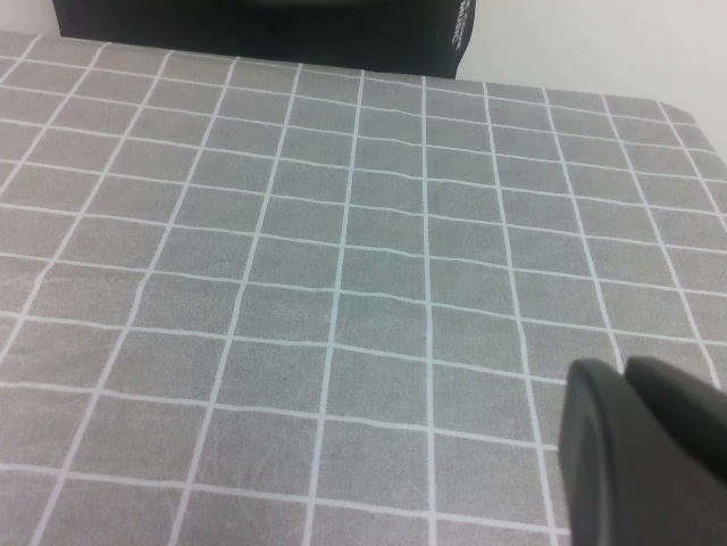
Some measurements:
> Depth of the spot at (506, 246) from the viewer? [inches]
19.1
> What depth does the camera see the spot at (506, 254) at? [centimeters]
47.9
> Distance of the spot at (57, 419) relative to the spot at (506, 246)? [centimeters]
30.5
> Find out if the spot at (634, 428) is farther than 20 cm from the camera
No.
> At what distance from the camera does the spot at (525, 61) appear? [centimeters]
75.0
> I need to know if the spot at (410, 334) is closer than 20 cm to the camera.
No.
